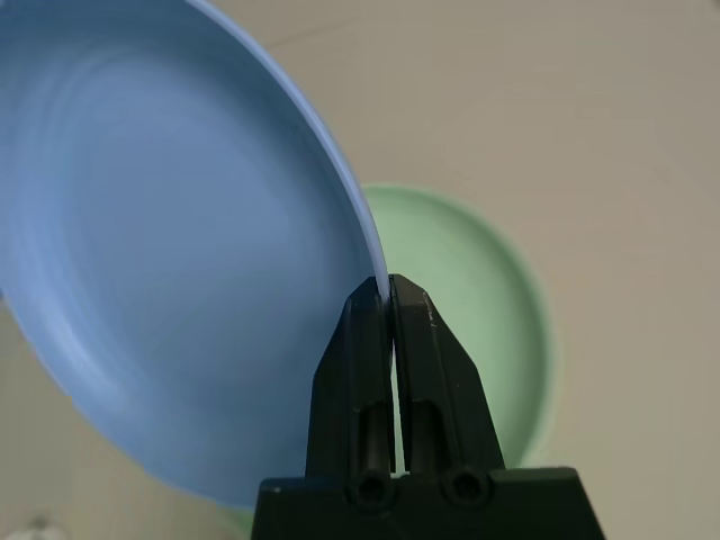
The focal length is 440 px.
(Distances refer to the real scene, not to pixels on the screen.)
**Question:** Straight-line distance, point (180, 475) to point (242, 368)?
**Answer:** ~49 millimetres

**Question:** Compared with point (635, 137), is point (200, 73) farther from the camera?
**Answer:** no

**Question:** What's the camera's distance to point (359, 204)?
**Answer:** ~113 millimetres

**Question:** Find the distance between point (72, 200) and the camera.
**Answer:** ~165 millimetres

